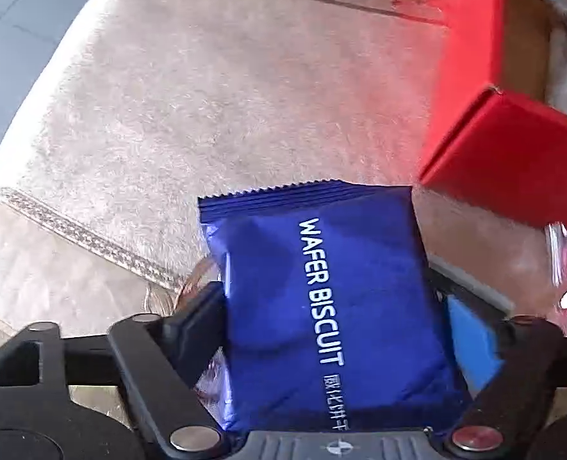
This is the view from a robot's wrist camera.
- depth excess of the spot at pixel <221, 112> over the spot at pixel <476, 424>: 132 millimeters
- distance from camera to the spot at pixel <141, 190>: 180 millimeters
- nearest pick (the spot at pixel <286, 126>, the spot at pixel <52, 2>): the spot at pixel <286, 126>
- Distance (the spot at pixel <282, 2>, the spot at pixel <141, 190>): 120 millimeters
